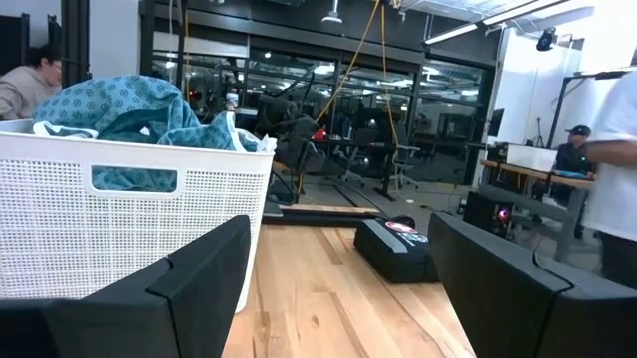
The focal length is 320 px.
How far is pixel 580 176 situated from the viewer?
9.594ft

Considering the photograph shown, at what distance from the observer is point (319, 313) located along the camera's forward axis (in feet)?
1.48

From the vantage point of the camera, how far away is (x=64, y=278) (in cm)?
34.9

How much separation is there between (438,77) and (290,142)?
5.33 m

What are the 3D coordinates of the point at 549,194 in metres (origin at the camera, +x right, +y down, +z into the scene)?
(2.266, 0.157, 3.124)

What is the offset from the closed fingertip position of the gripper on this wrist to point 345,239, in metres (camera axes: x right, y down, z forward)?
(0.056, 0.122, 0.642)

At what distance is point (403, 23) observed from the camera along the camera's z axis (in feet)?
16.62

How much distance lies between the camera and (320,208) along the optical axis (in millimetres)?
923

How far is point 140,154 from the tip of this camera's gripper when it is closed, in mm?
300

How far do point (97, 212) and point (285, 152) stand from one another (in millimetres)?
351

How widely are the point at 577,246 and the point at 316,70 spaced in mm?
3959

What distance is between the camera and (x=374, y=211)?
935mm

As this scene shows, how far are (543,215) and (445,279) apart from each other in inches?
144.28

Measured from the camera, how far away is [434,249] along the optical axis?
104 millimetres

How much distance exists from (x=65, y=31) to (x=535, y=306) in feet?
2.72

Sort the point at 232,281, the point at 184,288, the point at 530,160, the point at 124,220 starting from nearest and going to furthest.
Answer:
the point at 184,288 < the point at 232,281 < the point at 124,220 < the point at 530,160

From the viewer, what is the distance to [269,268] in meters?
0.56

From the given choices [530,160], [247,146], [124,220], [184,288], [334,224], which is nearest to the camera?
[184,288]

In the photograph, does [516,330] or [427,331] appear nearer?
[516,330]

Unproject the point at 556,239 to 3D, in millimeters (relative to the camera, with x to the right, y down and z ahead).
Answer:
(2345, 595, 3137)

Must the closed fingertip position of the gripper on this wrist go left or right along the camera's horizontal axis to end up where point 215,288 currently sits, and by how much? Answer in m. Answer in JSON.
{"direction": "left", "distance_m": 0.035}

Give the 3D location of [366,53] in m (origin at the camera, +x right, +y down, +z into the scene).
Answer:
(0.781, -1.963, 5.073)

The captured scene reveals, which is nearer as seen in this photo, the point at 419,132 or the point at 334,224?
the point at 334,224

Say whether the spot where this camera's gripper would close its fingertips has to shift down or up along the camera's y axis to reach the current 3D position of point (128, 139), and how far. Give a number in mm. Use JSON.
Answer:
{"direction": "up", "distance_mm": 65}

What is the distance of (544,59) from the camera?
492.1 centimetres

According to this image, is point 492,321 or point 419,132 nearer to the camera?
point 492,321

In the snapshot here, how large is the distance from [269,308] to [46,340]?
0.44 m
